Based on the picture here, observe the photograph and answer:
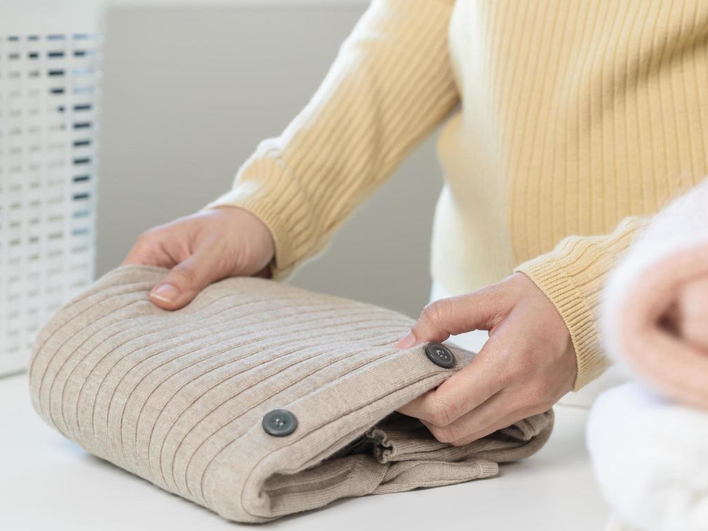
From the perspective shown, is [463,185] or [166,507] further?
[463,185]

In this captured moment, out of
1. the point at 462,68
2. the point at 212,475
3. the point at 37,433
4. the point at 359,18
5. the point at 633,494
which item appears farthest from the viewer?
the point at 359,18

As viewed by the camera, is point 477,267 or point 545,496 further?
point 477,267

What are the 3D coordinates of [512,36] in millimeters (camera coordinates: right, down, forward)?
(118, -170, 757)

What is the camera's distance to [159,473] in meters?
0.54

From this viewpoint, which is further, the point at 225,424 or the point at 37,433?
the point at 37,433

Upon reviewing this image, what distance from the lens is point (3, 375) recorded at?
2.67 ft

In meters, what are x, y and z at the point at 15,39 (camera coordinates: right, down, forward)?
(-0.26, -0.18, 0.79)

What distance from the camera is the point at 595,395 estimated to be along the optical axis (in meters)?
0.72

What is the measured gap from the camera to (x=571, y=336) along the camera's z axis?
567mm

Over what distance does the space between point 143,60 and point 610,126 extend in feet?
2.42

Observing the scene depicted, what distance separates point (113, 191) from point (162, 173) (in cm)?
7

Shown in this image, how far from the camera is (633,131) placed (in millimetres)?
715

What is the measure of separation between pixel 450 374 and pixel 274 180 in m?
0.29

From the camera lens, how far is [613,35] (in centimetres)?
71

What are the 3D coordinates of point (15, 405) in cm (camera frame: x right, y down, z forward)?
(-24, 10, 74)

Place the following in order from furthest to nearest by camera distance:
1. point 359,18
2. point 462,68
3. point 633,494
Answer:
point 359,18 > point 462,68 > point 633,494

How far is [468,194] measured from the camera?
2.74 feet

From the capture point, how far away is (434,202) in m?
1.41

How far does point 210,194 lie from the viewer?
4.36ft

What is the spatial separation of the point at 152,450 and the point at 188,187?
81 centimetres

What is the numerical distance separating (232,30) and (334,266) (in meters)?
0.34

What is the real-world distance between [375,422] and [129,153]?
0.87 m
